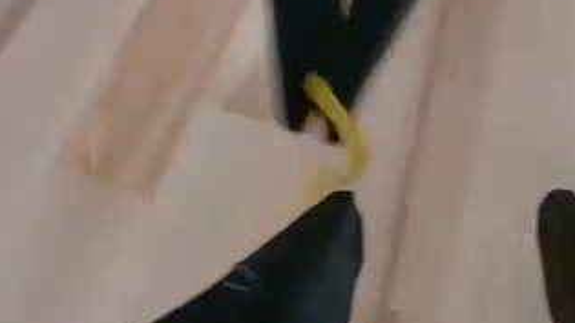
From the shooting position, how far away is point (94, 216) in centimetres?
25.3

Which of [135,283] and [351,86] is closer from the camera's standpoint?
[351,86]

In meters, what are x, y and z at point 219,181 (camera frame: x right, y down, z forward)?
(-0.027, 0.008, 0.261)

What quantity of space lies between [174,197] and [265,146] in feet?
0.142

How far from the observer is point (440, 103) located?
0.284 meters

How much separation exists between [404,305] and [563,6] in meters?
0.198

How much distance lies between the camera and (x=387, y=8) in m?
0.103

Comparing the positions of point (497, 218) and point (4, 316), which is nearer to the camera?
point (4, 316)

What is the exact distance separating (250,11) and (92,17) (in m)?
0.072

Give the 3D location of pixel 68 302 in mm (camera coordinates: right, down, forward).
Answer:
(-78, 51, 239)

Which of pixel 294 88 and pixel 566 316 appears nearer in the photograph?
pixel 566 316

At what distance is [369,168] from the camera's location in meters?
0.267

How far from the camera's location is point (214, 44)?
28.9 centimetres

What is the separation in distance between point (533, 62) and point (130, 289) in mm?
220

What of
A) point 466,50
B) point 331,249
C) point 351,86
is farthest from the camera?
point 466,50

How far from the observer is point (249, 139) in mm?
269

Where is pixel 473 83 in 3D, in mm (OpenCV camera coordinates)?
(94, -40, 289)

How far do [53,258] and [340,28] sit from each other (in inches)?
7.04

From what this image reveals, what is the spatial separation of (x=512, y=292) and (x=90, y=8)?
0.758ft

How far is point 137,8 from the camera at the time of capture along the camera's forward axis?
29.5cm

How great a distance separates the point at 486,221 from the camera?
25.9 centimetres

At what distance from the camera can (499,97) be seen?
0.287 m

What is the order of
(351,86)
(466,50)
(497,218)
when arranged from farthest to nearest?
(466,50) → (497,218) → (351,86)
